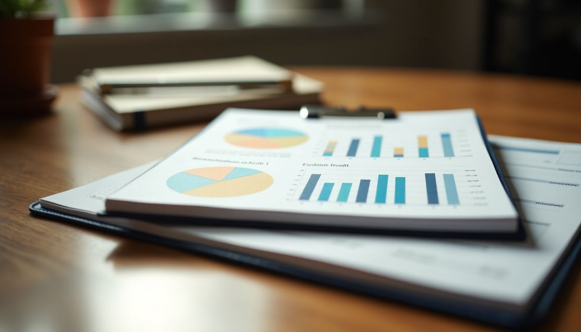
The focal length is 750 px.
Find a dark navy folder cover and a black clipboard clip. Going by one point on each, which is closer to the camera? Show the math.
Dark navy folder cover: at (349, 285), depth ≈ 33.9 cm
Black clipboard clip: at (346, 113), depth ≈ 57.6 cm
Comparison: 33.9 < 57.6
Closer to the camera: dark navy folder cover
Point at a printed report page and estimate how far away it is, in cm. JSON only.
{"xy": [330, 170], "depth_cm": 42.7}
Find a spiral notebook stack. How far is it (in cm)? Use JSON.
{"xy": [190, 90], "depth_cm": 69.7}
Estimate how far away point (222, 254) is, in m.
0.36
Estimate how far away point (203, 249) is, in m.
0.37
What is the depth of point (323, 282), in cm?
34.3
